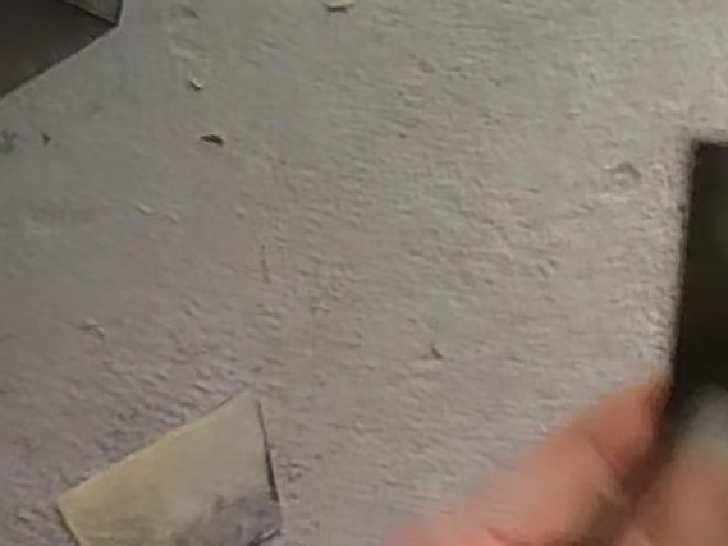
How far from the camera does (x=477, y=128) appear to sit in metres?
0.50

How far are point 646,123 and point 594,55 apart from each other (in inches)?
1.88

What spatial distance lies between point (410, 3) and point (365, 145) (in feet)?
0.28

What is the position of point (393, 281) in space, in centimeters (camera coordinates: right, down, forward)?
(1.6, 0.4, 49.4)

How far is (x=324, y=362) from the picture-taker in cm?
49.6

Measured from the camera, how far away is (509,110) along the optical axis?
0.49 metres

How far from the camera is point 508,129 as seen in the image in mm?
494

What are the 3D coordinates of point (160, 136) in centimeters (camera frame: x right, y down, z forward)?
(-11.1, -7.6, 52.0)

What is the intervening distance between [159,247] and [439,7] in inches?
7.95

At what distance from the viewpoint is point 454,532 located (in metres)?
0.17

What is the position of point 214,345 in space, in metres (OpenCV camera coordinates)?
(-0.077, 0.037, 0.502)

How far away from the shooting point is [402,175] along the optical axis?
50.1 cm

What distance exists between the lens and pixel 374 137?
504mm

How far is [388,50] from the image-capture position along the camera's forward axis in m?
0.51

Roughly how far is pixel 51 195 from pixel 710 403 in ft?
1.45

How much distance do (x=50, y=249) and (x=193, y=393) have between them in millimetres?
112

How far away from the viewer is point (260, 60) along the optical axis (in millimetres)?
519

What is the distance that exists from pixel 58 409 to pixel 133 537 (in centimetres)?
7.6
